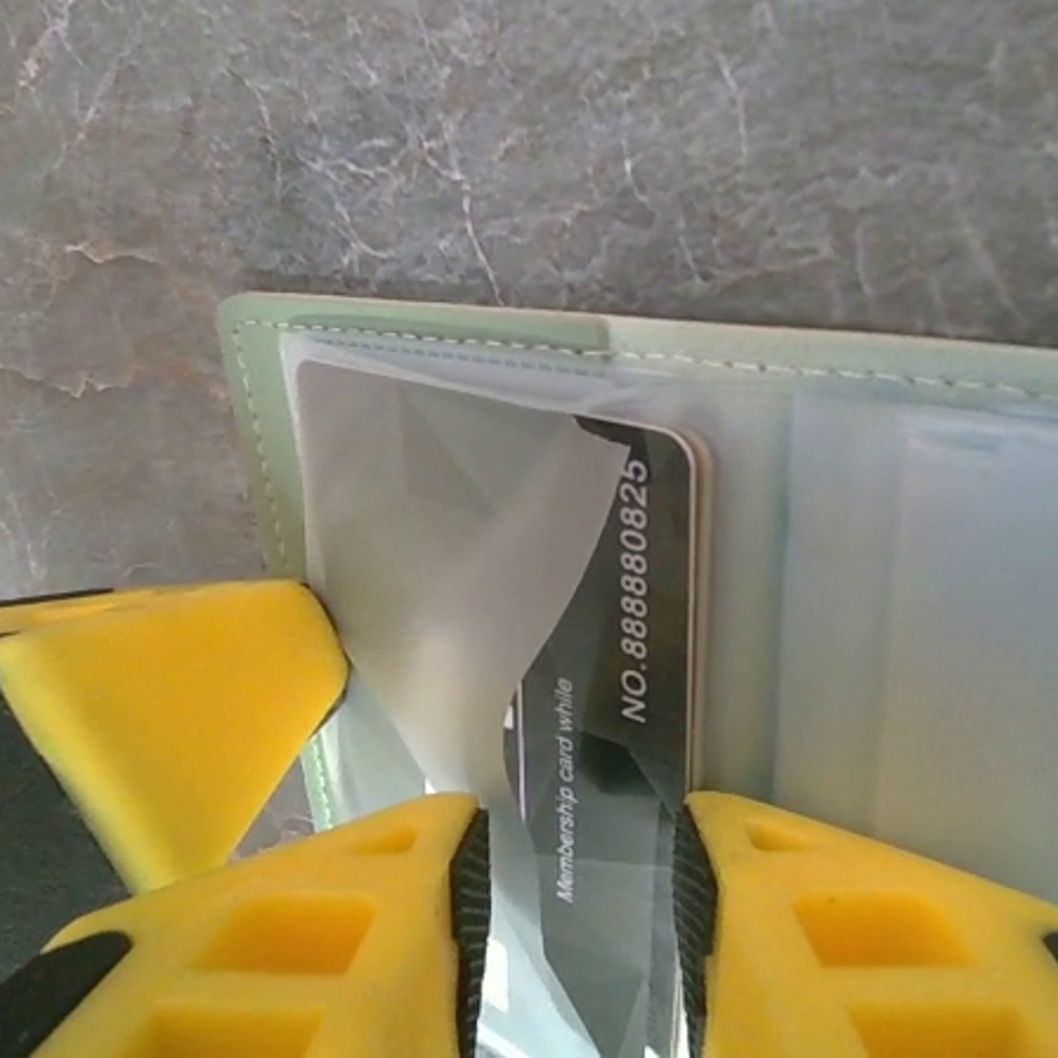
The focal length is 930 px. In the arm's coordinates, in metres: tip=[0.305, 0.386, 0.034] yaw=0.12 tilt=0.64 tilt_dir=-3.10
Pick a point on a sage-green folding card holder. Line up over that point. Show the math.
Sage-green folding card holder: at (428, 329)
Where the gripper would land: (622, 790)
Error right in the image ≈ -0.031 m
Error up in the image ≈ 0.045 m
Image right, in the arm's axes = (cos(yaw), sin(yaw)) = (cos(0.12), sin(0.12)) = (0.993, 0.120)
Image up, in the arm's axes = (-sin(yaw), cos(yaw)) = (-0.120, 0.993)
Move = error right × image right + error up × image up = -0.031 × (0.993, 0.120) + 0.045 × (-0.120, 0.993) = (-0.036, 0.041) m
Goal = tip + move = (0.305, 0.386) + (-0.036, 0.041) = (0.269, 0.427) m
Distance to move = √((-0.036)² + 0.041²) = 0.055 m
Lined up to begin with (within 0.02 m)? 0.055 ≥ 0.02, so no
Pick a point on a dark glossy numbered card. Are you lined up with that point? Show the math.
Dark glossy numbered card: at (645, 563)
Where the gripper would land: (622, 790)
Error right in the image ≈ 0.001 m
Error up in the image ≈ 0.027 m
Image right, in the arm's axes = (cos(yaw), sin(yaw)) = (cos(0.12), sin(0.12)) = (0.993, 0.120)
Image up, in the arm's axes = (-sin(yaw), cos(yaw)) = (-0.120, 0.993)
Move = error right × image right + error up × image up = 0.001 × (0.993, 0.120) + 0.027 × (-0.120, 0.993) = (-0.002, 0.027) m
Goal = tip + move = (0.305, 0.386) + (-0.002, 0.027) = (0.303, 0.413) m
Distance to move = √((-0.002)² + 0.027²) = 0.027 m
Lined up (within 0.02 m)? 0.027 ≥ 0.02, so no
